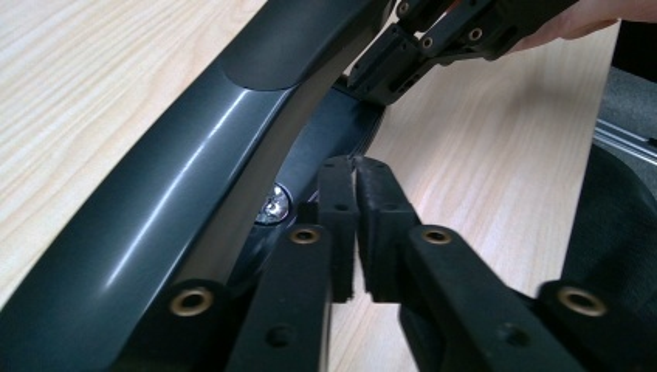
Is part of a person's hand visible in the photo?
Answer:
Yes, near the top right.
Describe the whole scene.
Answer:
A long, glossy dark object with a curved bar lies on a surface with pale wood grain, and a small round shiny piece can be seen beneath the bar. Black gripper jaws with brass-coloured fittings reach in from the bottom, and another black jointed piece comes in from the top right near some skin. Dark fabric and a grey floor-like area are visible at the right edge.
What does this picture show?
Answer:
It shows black gripper jaws over a light wooden surface, next to a long, glossy dark object with a small round shiny piece on it.
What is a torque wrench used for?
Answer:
It is used to tighten a bolt or nut to a specific torque.
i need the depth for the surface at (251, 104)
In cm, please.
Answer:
9.7 cm
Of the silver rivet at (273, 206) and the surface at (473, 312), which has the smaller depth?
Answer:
the surface at (473, 312)
